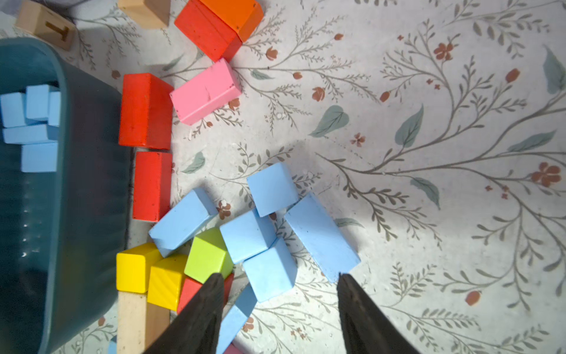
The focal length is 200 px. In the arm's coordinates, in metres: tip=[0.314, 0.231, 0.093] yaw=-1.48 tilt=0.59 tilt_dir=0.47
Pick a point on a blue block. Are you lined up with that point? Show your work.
Blue block: pixel (315, 227)
Going straight down, the gripper lands at: (303, 244)
Error right in the picture ≈ 0.012 m
Error up in the picture ≈ 0.017 m
Picture right, in the arm's axes = (cos(yaw), sin(yaw)) = (cos(-1.48), sin(-1.48)) = (0.091, -0.996)
Picture up, in the arm's axes = (-sin(yaw), cos(yaw)) = (0.996, 0.091)
Move = error right × picture right + error up × picture up = 0.012 × (0.091, -0.996) + 0.017 × (0.996, 0.091) = (0.018, -0.010) m
New position = tip + move = (0.314, 0.231) + (0.018, -0.010) = (0.332, 0.221) m
Length of the move = √(0.018² + (-0.010)²) = 0.021 m
Lined up (within 0.02 m)? 0.021 ≥ 0.02, so no
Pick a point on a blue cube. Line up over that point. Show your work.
Blue cube: pixel (177, 226)
Going straight down, the gripper lands at: (303, 244)
Error right in the picture ≈ -0.110 m
Error up in the picture ≈ 0.013 m
Picture right, in the arm's axes = (cos(yaw), sin(yaw)) = (cos(-1.48), sin(-1.48)) = (0.091, -0.996)
Picture up, in the arm's axes = (-sin(yaw), cos(yaw)) = (0.996, 0.091)
Move = error right × picture right + error up × picture up = -0.110 × (0.091, -0.996) + 0.013 × (0.996, 0.091) = (0.003, 0.111) m
New position = tip + move = (0.314, 0.231) + (0.003, 0.111) = (0.317, 0.342) m
Length of the move = √(0.003² + 0.111²) = 0.111 m
Already lined up (within 0.02 m)? 0.111 ≥ 0.02, so no
